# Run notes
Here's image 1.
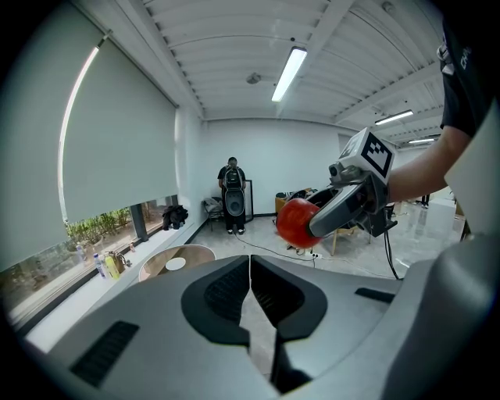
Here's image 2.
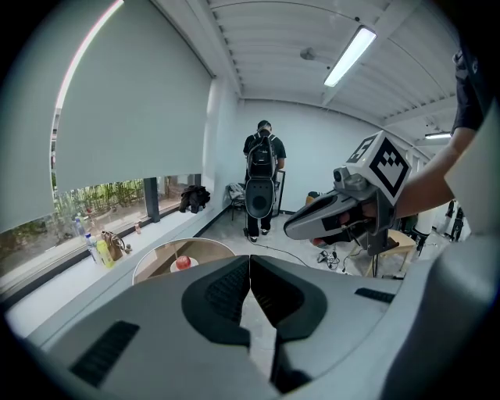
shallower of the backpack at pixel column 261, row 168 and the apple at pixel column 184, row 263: the apple
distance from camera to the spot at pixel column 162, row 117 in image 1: 1.5 m
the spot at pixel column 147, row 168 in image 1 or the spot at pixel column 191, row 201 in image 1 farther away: the spot at pixel column 191, row 201 in image 1
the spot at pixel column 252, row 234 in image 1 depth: 2.4 m
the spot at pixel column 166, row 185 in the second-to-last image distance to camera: 1.7 m
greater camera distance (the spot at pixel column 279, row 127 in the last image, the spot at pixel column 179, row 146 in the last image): the spot at pixel column 279, row 127 in the last image
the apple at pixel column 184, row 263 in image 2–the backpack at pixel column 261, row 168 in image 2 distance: 1.2 m
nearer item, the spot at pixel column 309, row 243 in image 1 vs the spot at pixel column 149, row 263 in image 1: the spot at pixel column 309, row 243 in image 1
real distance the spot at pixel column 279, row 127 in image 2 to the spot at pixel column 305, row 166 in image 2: 1.2 m
